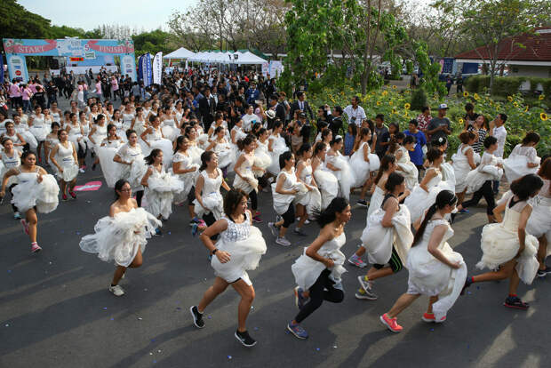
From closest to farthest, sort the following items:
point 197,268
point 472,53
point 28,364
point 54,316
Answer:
point 28,364 → point 54,316 → point 197,268 → point 472,53

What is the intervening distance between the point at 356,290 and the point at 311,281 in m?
1.48

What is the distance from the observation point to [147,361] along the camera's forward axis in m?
4.08

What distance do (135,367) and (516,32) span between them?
26.1m

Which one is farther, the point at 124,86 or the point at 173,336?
the point at 124,86

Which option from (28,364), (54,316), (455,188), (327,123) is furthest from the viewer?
(327,123)

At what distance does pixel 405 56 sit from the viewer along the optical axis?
17.9 metres

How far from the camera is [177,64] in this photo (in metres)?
58.7

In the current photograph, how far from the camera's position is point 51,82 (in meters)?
23.9

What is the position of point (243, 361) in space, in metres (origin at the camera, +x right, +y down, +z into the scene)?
(-0.33, 1.78, 4.07)

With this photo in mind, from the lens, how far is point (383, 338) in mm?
4449

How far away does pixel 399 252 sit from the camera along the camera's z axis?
4930mm

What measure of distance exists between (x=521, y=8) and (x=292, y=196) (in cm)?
2196

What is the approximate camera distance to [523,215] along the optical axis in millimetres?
4629

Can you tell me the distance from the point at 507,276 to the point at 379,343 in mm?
1874

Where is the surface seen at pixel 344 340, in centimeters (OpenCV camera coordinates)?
(75, 170, 441)

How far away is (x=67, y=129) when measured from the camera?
1058 cm

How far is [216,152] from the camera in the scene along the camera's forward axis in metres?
8.51

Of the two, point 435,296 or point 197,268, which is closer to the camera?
point 435,296

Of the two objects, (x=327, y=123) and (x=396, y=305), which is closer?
(x=396, y=305)

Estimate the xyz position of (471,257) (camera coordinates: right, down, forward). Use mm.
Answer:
(3049, 1141, 6312)

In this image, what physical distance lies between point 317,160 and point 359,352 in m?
3.62

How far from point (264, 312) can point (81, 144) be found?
26.5ft
